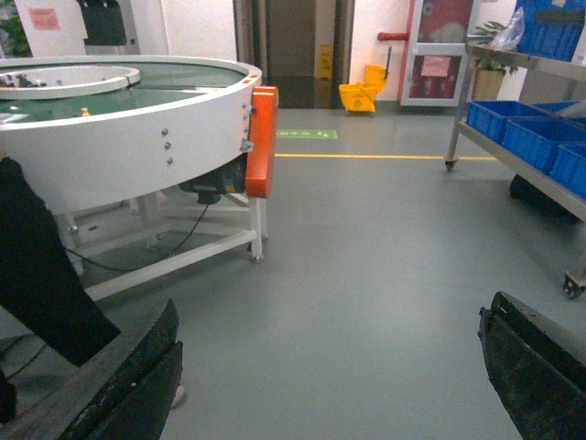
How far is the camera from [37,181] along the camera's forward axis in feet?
3.07

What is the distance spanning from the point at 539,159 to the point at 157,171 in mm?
1807

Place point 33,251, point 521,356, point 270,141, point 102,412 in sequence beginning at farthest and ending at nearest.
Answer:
point 270,141 > point 33,251 > point 521,356 > point 102,412

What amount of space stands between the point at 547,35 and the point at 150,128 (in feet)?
6.87

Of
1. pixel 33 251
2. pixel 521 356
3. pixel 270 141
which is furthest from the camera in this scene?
pixel 270 141

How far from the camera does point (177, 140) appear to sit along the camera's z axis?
1107 millimetres

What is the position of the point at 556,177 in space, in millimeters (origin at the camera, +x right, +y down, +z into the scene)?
(1209, -241, 1756)

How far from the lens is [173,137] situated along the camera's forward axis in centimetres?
109.5

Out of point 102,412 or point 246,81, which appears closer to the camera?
point 102,412

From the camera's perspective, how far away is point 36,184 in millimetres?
939

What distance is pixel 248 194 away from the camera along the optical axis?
1454mm

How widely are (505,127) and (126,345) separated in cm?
248.9

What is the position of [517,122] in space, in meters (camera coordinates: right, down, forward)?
(1.283, -0.628, 2.196)

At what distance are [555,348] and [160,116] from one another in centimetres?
112.5

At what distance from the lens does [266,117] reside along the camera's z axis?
1402 millimetres

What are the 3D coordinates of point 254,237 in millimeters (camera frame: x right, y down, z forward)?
(-224, 46, 1746)

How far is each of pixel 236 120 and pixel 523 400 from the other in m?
1.33

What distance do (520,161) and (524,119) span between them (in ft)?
1.22

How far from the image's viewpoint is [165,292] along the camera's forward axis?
5.252 feet

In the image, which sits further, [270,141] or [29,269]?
[270,141]

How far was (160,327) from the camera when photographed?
8.7 centimetres

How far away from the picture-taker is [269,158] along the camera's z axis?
4.724ft

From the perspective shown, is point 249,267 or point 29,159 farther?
point 249,267
